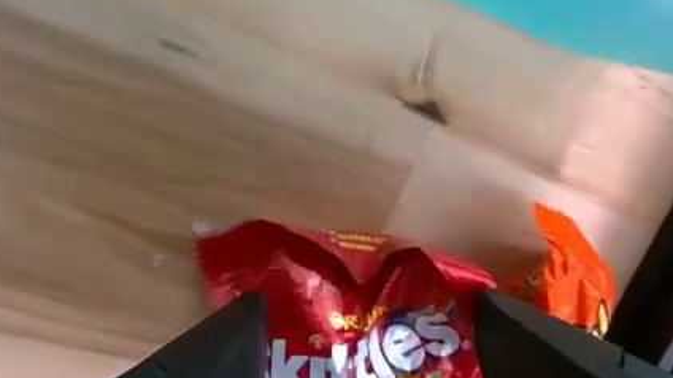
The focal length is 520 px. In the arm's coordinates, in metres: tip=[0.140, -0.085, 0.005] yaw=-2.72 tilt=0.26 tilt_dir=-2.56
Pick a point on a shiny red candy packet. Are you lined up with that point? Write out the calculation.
Shiny red candy packet: at (370, 296)
Going straight down, the gripper lands at: (373, 303)
Offset right in the picture: about 0.000 m
Offset up in the picture: about 0.001 m
Picture right, in the arm's axes = (cos(yaw), sin(yaw)) = (cos(-2.72), sin(-2.72)) = (-0.912, -0.409)
Picture up, in the arm's axes = (-sin(yaw), cos(yaw)) = (0.409, -0.912)
Move = offset right * picture right + offset up * picture up = 0.000 * (-0.912, -0.409) + 0.001 * (0.409, -0.912) = (0.000, -0.001) m
Target = tip + move = (0.140, -0.085) + (0.000, -0.001) = (0.140, -0.086) m
Length of the move = sqrt(0.000^2 + (-0.001)^2) = 0.001 m
Lined up (within 0.02 m)? 0.001 < 0.02, so yes
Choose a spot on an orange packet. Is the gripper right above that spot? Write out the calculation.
Orange packet: at (570, 286)
Going straight down, the gripper lands at: (373, 303)
Offset right in the picture: about 0.051 m
Offset up in the picture: about -0.002 m
Picture right, in the arm's axes = (cos(yaw), sin(yaw)) = (cos(-2.72), sin(-2.72)) = (-0.912, -0.409)
Picture up, in the arm's axes = (-sin(yaw), cos(yaw)) = (0.409, -0.912)
Move = offset right * picture right + offset up * picture up = 0.051 * (-0.912, -0.409) + (-0.002) * (0.409, -0.912) = (-0.047, -0.019) m
Target = tip + move = (0.140, -0.085) + (-0.047, -0.019) = (0.093, -0.104) m
Length of the move = sqrt((-0.047)^2 + (-0.019)^2) = 0.051 m
Lined up (within 0.02 m)? 0.051 >= 0.02, so no
